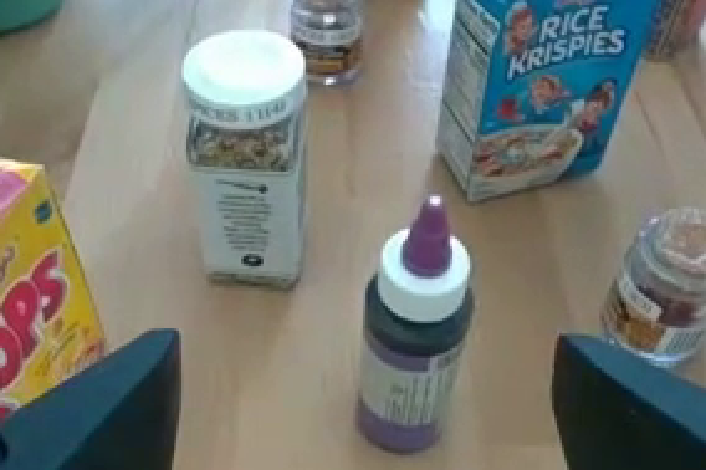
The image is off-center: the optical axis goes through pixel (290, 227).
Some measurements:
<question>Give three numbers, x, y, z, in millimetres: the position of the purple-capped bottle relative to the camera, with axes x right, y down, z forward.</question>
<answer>[39, 33, 253]</answer>
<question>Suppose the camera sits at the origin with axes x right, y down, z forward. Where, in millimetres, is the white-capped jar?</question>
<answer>[-17, -26, 302]</answer>
